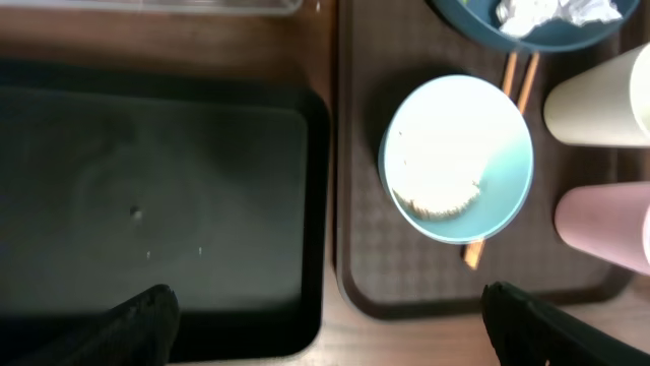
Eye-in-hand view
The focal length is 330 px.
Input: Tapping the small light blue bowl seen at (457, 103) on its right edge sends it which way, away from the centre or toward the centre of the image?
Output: toward the centre
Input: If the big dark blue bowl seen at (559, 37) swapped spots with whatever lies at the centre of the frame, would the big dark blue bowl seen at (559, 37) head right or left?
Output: left
